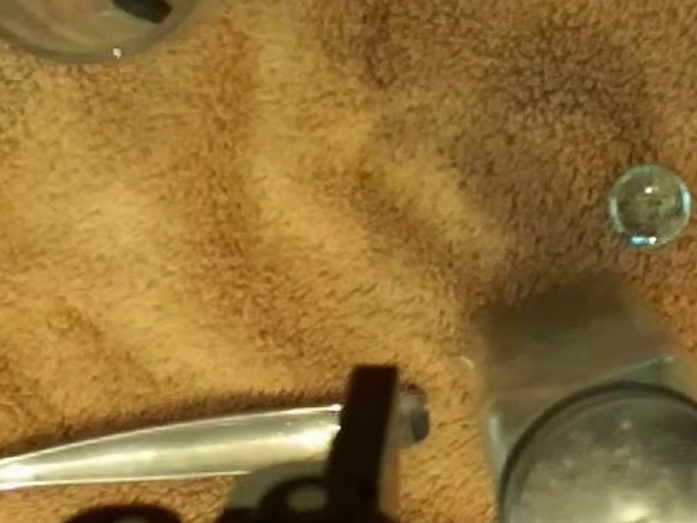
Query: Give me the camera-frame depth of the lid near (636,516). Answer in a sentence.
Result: The depth of the lid near (636,516) is 157 millimetres.
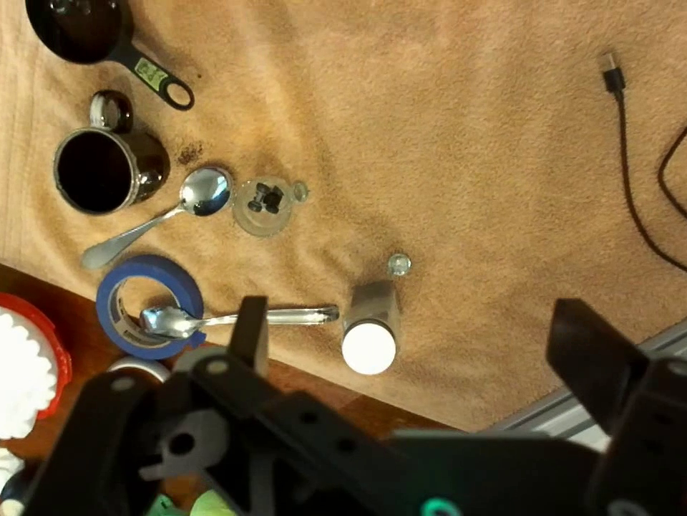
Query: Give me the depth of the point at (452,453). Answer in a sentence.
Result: The depth of the point at (452,453) is 93 millimetres.
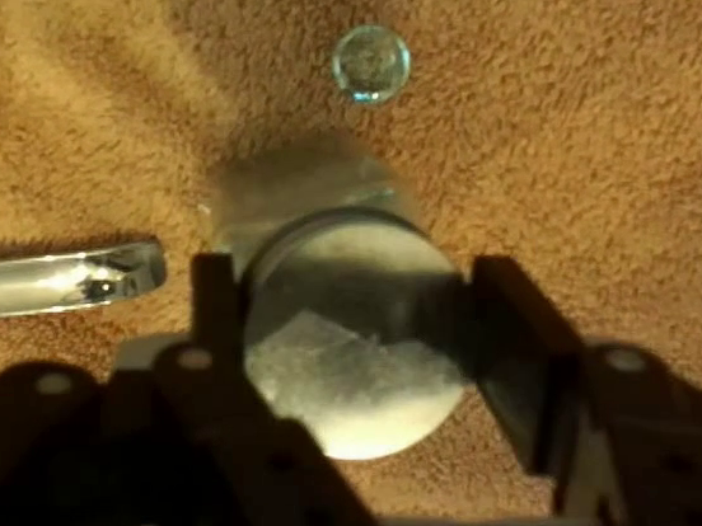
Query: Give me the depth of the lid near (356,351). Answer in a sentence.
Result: The depth of the lid near (356,351) is 164 millimetres.
